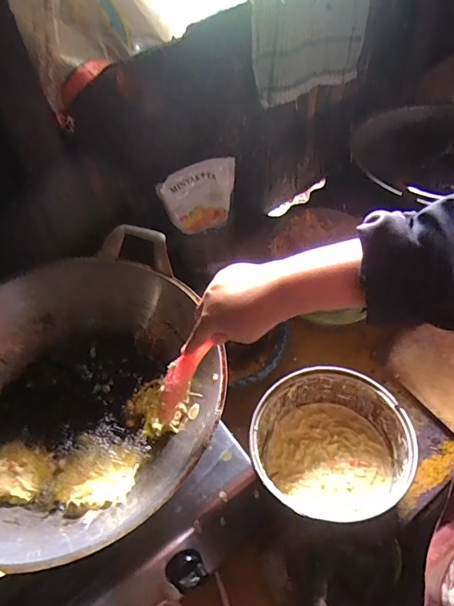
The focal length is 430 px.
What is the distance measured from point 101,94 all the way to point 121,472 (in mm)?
485

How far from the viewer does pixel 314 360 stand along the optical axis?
0.772 metres

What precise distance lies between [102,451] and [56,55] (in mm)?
485

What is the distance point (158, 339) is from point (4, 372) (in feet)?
0.721

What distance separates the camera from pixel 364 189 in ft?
3.750

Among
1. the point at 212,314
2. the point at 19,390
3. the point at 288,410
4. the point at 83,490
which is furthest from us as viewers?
the point at 288,410

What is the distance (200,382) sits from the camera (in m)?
0.566

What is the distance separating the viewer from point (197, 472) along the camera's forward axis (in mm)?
564

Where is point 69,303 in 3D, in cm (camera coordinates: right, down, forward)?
(-23.5, 0.1, 64.3)

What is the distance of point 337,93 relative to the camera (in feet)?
2.981

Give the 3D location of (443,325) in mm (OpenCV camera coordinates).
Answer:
(198, 20, 395)

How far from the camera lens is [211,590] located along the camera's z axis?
22.21 inches

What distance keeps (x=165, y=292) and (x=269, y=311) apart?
24.5 centimetres

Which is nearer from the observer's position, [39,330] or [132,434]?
[132,434]

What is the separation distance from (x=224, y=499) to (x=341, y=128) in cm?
83.7

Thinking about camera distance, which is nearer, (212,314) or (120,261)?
(212,314)

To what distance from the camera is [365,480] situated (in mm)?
610

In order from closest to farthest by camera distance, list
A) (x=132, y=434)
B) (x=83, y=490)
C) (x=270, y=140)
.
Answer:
(x=83, y=490)
(x=132, y=434)
(x=270, y=140)

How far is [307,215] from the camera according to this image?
32.12 inches

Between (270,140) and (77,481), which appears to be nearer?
(77,481)

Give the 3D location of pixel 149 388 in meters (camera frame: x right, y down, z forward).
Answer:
(-0.108, 0.119, 0.597)

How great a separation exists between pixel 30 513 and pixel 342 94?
0.932m

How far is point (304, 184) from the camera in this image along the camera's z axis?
1086 mm
